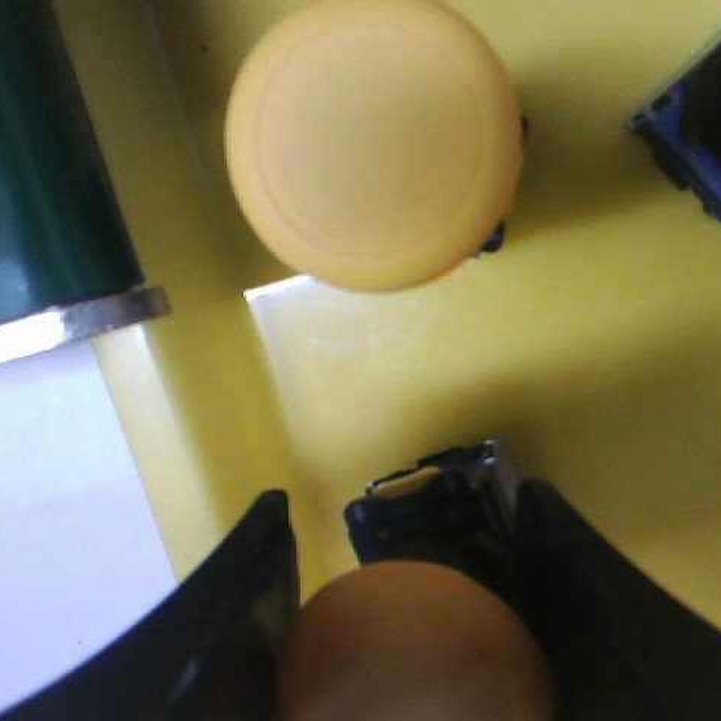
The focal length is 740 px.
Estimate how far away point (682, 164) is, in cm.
15.0
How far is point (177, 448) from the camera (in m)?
0.154
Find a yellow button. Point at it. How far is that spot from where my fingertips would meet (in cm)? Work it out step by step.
Where the fingertips would meet: at (416, 546), depth ≈ 11.7 cm
Yellow button: at (374, 146), depth ≈ 9.6 cm
Ahead = object depth - fingertip depth = 9.6 - 11.7 = -2.1 cm
Right of the fingertips ≈ -0.6 cm
Down from the fingertips ≈ -5.7 cm
Distance = sqrt(ahead^2 + right^2 + down^2) = sqrt((-2.1)^2 + (-0.6)^2 + (-5.7)^2) = 6.1 cm
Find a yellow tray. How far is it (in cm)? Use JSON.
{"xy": [670, 364], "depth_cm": 17.2}
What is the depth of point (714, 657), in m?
0.069
